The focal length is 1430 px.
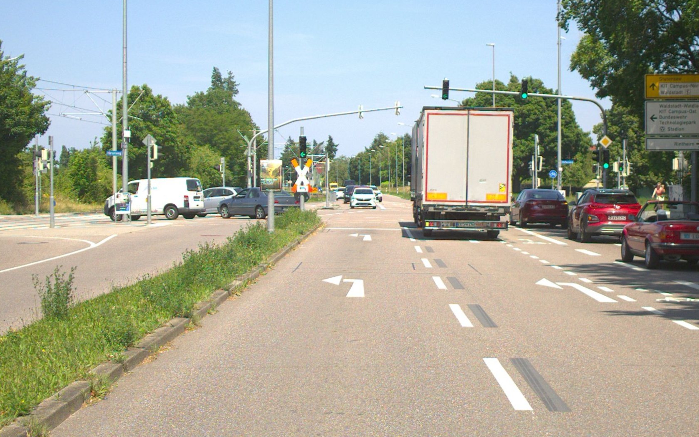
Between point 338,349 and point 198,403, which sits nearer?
point 198,403

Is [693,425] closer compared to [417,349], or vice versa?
[693,425]

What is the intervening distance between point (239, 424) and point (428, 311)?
874cm

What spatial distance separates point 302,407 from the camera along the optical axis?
9.88 metres

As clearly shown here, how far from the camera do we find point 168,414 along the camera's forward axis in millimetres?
9570

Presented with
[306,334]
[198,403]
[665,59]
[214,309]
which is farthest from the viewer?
[665,59]

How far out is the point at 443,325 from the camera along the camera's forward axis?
16.0m

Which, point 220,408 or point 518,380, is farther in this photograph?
point 518,380

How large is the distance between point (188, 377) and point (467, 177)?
29143 mm

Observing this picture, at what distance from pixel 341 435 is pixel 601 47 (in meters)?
47.4

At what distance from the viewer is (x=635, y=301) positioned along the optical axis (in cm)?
1985

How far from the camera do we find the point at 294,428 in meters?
9.03

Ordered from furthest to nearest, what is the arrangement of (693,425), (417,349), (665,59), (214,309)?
(665,59), (214,309), (417,349), (693,425)

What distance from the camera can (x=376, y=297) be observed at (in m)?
20.0

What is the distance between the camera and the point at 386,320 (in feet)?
54.0

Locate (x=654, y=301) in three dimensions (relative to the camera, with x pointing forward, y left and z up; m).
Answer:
(19.87, -4.25, -1.15)

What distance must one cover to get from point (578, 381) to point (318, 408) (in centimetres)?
246

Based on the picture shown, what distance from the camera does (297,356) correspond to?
12917 mm

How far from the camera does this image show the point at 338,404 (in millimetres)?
10068

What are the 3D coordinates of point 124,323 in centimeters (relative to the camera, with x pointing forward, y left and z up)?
(1400, 219, -102)

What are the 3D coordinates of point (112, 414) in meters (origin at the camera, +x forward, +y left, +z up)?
(9.58, 1.59, -1.30)

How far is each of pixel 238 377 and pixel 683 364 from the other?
402 cm

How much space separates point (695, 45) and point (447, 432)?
1917 inches
